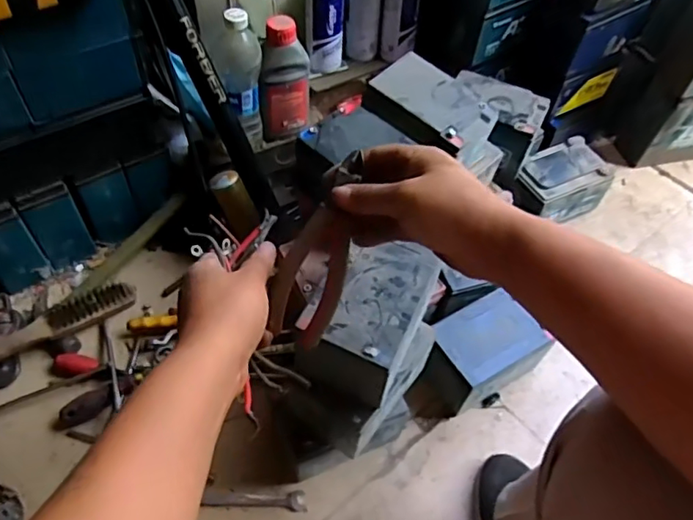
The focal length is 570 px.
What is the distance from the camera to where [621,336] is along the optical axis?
0.296 m

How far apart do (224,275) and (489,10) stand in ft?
2.291

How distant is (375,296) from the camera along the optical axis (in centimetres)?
55.5

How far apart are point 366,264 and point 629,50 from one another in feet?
2.563

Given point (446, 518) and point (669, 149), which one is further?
point (669, 149)

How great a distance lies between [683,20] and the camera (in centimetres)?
92.0

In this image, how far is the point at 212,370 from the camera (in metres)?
0.318

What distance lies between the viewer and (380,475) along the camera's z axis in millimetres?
742

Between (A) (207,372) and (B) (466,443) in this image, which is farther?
(B) (466,443)

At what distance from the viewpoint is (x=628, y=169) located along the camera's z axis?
3.626 feet

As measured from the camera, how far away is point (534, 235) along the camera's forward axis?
0.334 metres

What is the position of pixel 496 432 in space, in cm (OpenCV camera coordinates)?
(19.8, 23.0, 77.4)

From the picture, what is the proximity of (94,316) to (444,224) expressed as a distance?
0.639m

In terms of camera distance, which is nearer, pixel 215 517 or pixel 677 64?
pixel 215 517

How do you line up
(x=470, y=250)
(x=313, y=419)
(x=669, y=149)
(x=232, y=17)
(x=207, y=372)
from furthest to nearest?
(x=669, y=149) > (x=232, y=17) > (x=313, y=419) > (x=470, y=250) > (x=207, y=372)

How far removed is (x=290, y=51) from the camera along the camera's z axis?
0.808 meters

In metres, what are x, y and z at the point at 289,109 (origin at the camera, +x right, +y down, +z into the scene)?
(-0.090, -0.234, 0.878)

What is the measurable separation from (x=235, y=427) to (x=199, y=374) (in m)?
0.470

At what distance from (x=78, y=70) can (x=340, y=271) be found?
19.65 inches

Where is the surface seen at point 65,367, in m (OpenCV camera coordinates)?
(-0.394, 0.150, 0.766)

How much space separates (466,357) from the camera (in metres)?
0.726

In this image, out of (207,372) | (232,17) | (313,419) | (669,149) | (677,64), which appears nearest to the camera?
(207,372)

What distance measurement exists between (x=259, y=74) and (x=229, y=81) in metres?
0.057
